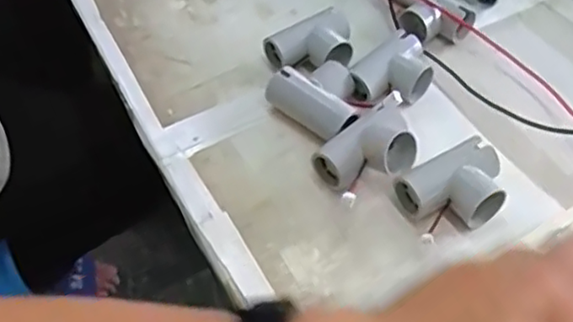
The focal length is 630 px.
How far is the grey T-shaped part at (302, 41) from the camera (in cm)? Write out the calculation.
Edge pixels: (263, 41), (349, 37)
True span ≈ 7.6 cm
Apparent span = √((349 − 263)² + (41 − 37)²) = 86 px
Depth = focal length × true span ÷ apparent span = 630 × 7.6 ÷ 86 = 55.7 cm
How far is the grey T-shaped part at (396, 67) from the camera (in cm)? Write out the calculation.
Edge pixels: (349, 71), (433, 71)
True span ≈ 7.1 cm
Apparent span = 433 − 349 = 84 px
Depth = focal length × true span ÷ apparent span = 630 × 7.1 ÷ 84 = 53.2 cm
